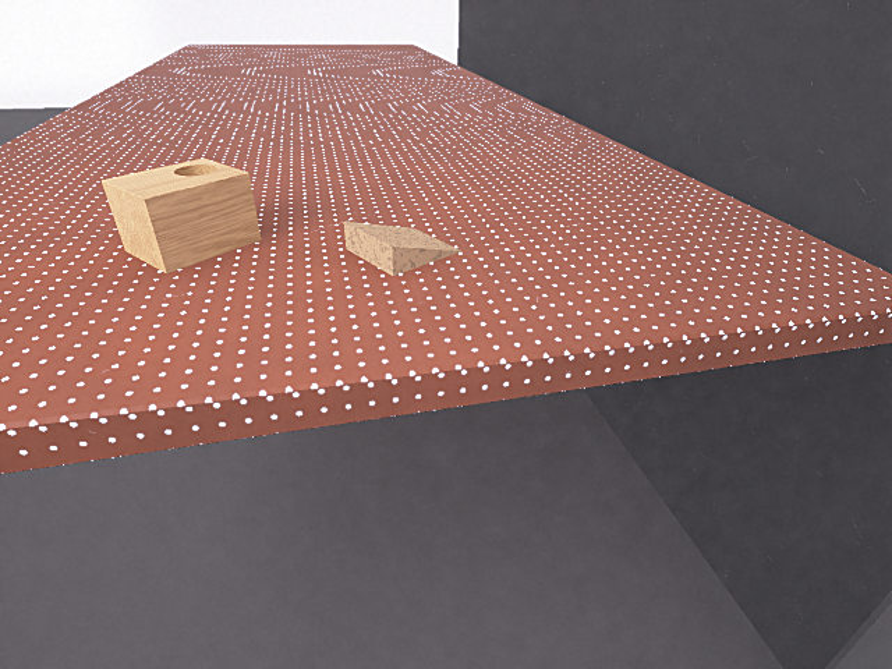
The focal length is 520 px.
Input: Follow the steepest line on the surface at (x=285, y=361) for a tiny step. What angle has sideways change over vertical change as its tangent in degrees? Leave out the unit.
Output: 90
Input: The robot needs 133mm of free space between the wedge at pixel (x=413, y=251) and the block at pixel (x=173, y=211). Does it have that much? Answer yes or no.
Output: No
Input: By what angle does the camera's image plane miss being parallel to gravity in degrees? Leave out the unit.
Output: 33
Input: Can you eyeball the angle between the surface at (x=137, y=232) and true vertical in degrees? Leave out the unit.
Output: 0
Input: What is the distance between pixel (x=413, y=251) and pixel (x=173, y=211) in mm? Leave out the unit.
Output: 160
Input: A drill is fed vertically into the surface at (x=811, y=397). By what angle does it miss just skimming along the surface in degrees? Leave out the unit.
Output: 0
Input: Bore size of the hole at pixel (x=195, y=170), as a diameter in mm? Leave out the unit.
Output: 29
